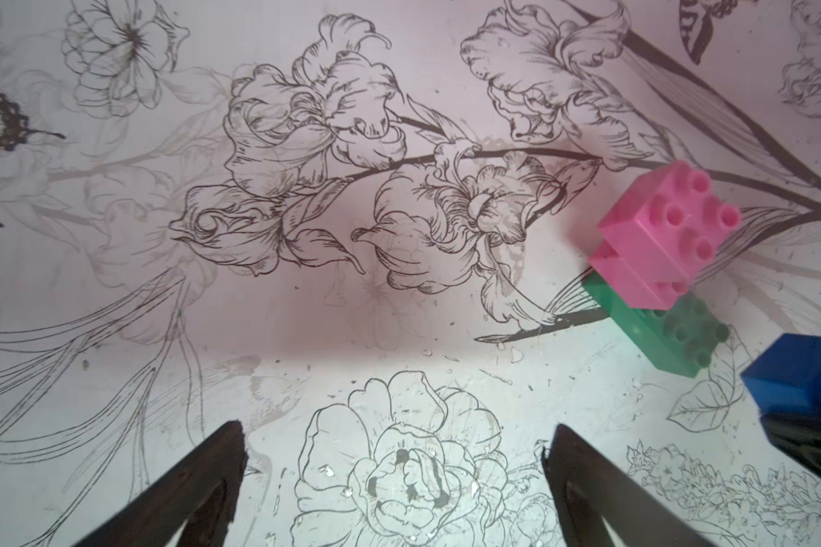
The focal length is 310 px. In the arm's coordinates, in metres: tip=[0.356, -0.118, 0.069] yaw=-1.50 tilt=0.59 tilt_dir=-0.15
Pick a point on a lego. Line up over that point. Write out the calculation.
Lego: pixel (656, 264)
Spot straight below the gripper: (381, 388)
Gap right in the image ≈ 0.103 m
Gap up in the image ≈ 0.054 m
Image right, in the arm's axes = (cos(yaw), sin(yaw)) = (cos(-1.50), sin(-1.50)) = (0.071, -0.997)
Image up, in the arm's axes = (-sin(yaw), cos(yaw)) = (0.997, 0.071)
Move = gap right · image right + gap up · image up = 0.103 · (0.071, -0.997) + 0.054 · (0.997, 0.071) = (0.061, -0.099) m
Goal = tip + move = (0.356, -0.118) + (0.061, -0.099) = (0.417, -0.217) m
Length of the move = √(0.061² + (-0.099)²) = 0.116 m
Lined up before moving (within 0.02 m)? 0.116 ≥ 0.02, so no
